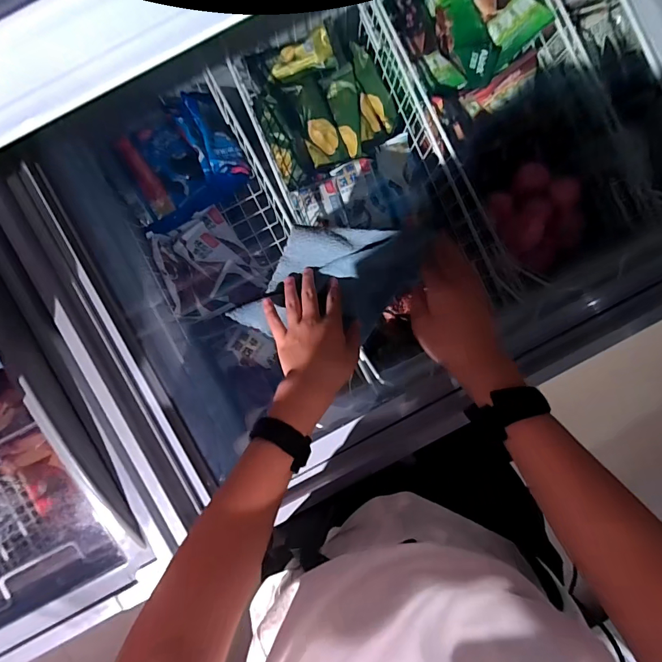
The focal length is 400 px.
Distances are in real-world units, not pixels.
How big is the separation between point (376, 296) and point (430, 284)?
0.106m

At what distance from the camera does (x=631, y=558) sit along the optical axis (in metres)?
0.295

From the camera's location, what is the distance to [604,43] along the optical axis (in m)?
0.741

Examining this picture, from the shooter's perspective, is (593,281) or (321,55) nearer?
(593,281)

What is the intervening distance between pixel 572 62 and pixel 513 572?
817mm

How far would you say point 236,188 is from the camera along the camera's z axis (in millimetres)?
805

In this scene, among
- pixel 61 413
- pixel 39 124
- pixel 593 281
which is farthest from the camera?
pixel 593 281

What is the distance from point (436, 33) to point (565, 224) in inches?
16.79

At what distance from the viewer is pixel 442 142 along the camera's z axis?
696 mm

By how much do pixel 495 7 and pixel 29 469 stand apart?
47.00 inches

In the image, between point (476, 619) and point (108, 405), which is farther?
point (108, 405)

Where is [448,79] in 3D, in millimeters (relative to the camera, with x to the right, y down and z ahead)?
(222, -474, 752)

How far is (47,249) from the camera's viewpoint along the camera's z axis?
52.1 cm

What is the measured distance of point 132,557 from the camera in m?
0.536

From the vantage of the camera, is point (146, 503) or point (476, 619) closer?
point (476, 619)

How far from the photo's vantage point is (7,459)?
757 mm

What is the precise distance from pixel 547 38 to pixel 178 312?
843 mm

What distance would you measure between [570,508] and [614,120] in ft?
2.285

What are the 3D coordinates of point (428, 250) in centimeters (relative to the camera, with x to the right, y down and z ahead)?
(11.3, -9.2, 46.1)

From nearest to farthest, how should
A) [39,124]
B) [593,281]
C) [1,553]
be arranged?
1. [39,124]
2. [593,281]
3. [1,553]

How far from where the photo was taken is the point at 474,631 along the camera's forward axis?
0.267 m

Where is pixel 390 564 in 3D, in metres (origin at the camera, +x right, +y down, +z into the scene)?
(0.051, 0.199, 0.340)

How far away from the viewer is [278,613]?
339mm
